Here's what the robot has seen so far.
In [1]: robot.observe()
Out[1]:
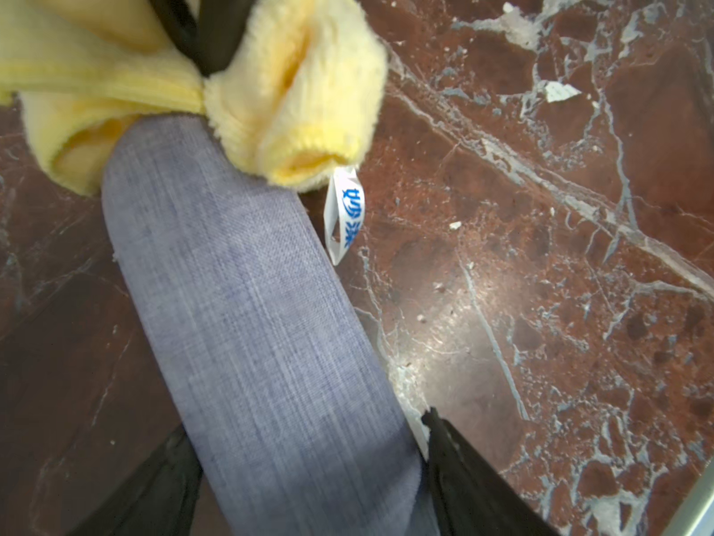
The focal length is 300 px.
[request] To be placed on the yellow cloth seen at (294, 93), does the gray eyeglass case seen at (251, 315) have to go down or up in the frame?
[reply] Up
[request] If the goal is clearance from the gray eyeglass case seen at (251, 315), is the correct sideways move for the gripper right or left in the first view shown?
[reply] Right
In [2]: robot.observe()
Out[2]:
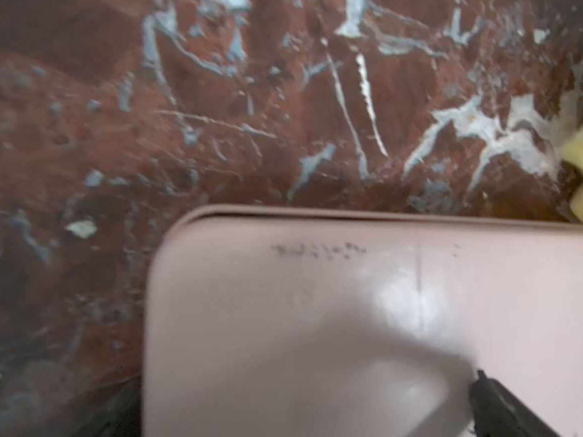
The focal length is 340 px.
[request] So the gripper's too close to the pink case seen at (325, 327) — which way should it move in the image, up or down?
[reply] Down
